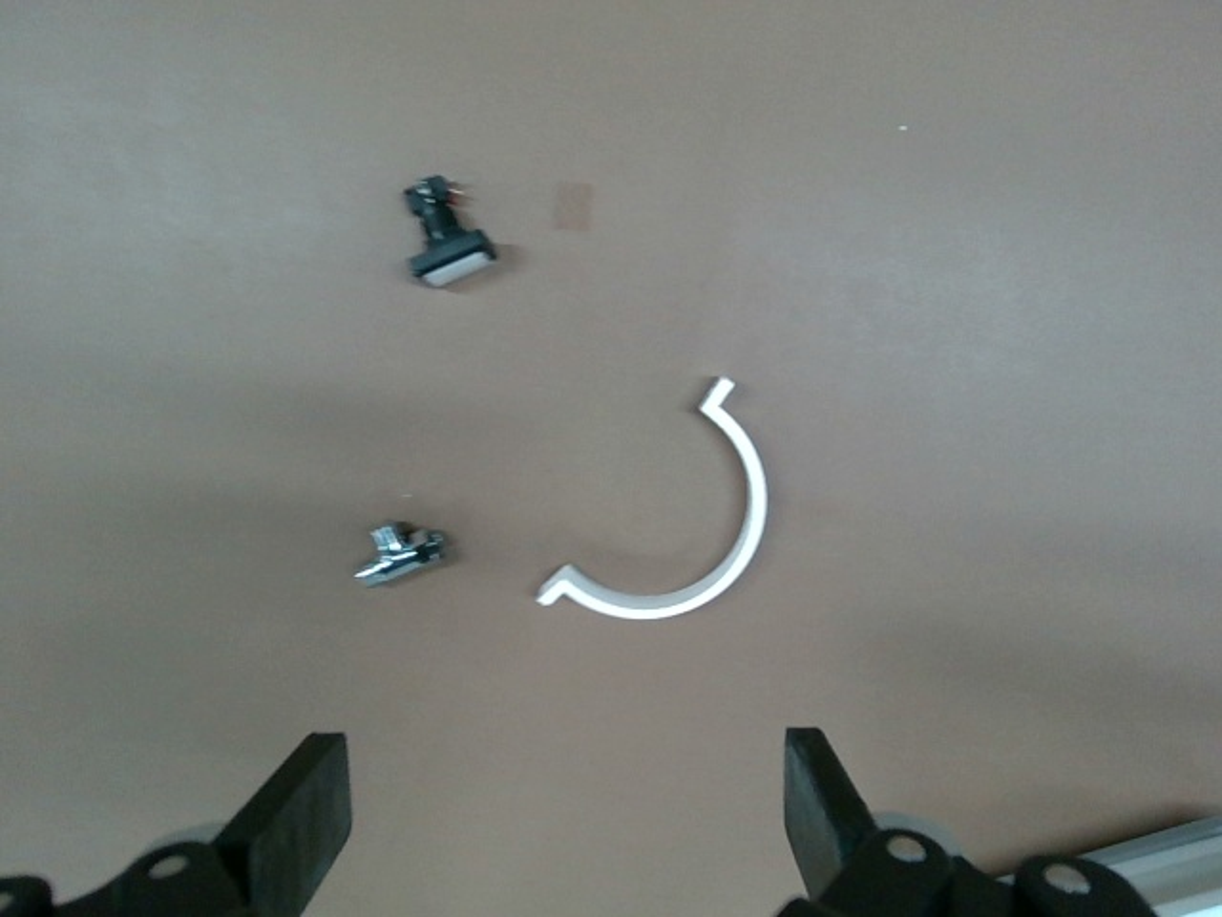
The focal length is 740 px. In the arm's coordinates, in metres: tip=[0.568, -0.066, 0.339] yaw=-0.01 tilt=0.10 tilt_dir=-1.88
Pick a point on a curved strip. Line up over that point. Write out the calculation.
Curved strip: at (569, 583)
Going straight down, the gripper lands at: (615, 468)
Error right in the image ≈ -0.032 m
Error up in the image ≈ -0.076 m
Image right, in the arm's axes = (cos(yaw), sin(yaw)) = (cos(-0.01), sin(-0.01)) = (1.000, -0.010)
Image up, in the arm's axes = (-sin(yaw), cos(yaw)) = (0.010, 1.000)
Move = error right * image right + error up * image up = -0.032 * (1.000, -0.010) + (-0.076) * (0.010, 1.000) = (-0.033, -0.076) m
Target = tip + move = (0.568, -0.066) + (-0.033, -0.076) = (0.535, -0.142) m
Length of the move = sqrt((-0.033)^2 + (-0.076)^2) = 0.083 m
Already lined up (within 0.02 m)? 0.083 >= 0.02, so no
